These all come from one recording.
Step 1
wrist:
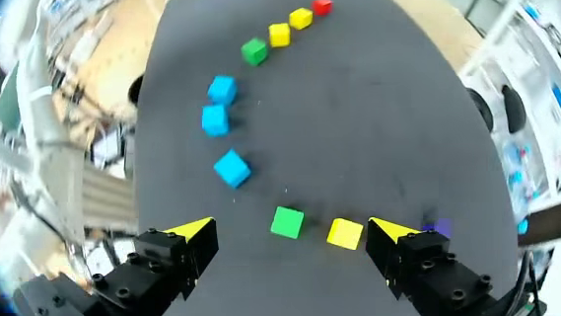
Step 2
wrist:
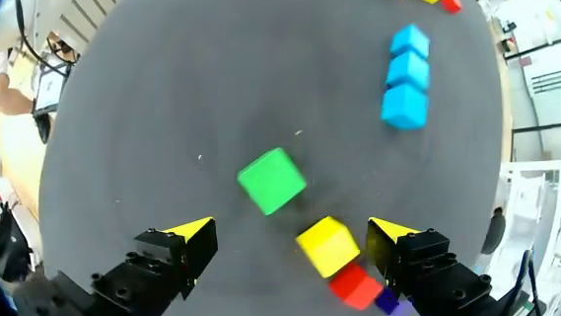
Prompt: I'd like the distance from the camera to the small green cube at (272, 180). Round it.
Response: Around 12 cm.

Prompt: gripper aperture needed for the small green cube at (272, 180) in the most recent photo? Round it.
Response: Around 3 cm.

